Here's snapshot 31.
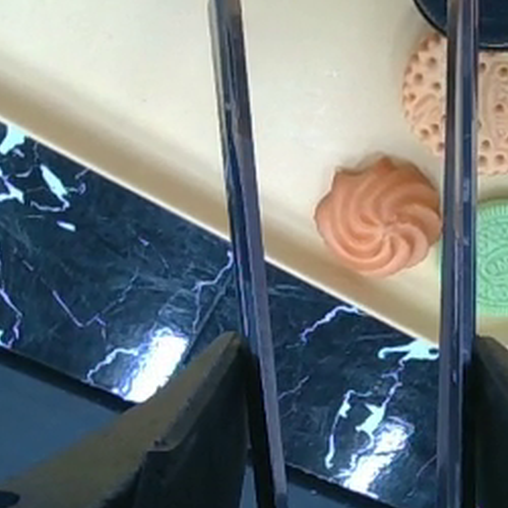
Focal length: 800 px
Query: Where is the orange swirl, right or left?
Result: right
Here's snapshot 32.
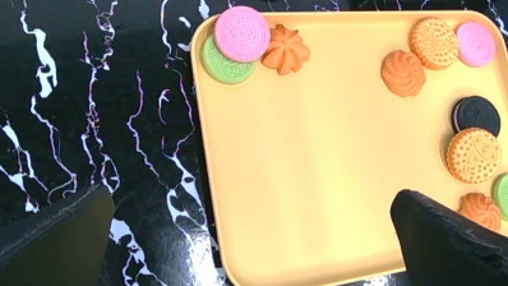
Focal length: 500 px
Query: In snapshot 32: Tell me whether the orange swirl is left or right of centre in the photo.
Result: right
